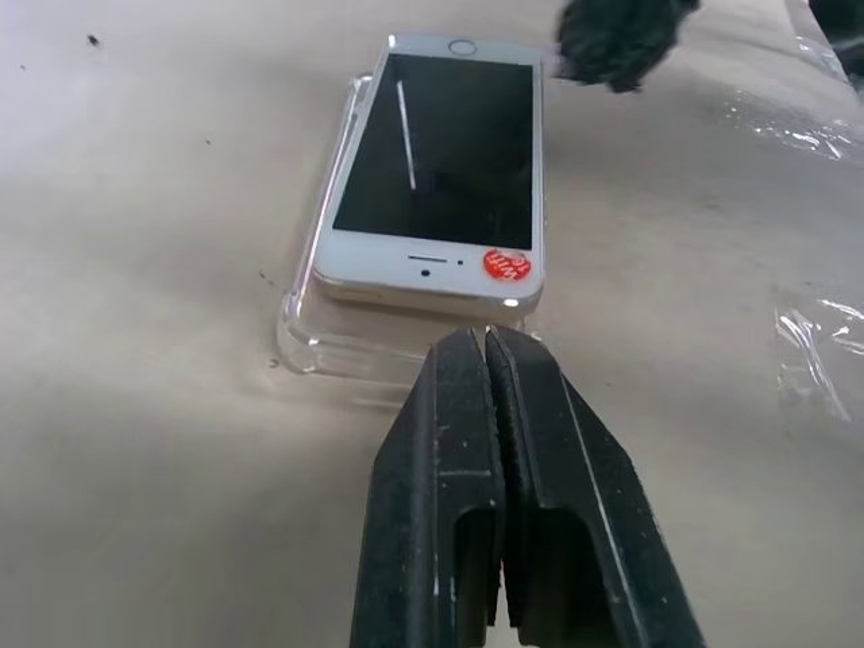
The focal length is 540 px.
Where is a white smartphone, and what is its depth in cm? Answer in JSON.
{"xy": [424, 246], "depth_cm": 12.0}
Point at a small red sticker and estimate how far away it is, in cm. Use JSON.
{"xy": [505, 266], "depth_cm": 11.9}
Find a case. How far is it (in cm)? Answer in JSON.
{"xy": [328, 336], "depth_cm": 11.2}
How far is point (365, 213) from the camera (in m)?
0.124
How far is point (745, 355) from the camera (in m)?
0.121
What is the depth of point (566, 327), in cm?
11.7
